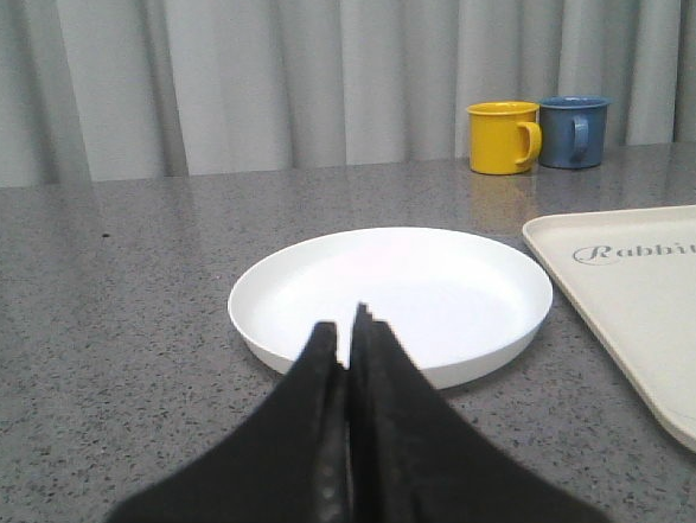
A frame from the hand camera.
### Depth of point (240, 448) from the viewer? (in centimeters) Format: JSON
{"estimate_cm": 7.0}

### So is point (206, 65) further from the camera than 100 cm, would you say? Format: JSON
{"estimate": false}

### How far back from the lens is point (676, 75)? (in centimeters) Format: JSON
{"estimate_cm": 68.1}

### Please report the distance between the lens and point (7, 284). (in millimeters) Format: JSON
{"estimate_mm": 441}

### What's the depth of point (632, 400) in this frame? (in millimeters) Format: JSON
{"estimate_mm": 259}

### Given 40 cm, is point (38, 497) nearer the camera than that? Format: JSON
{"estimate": true}

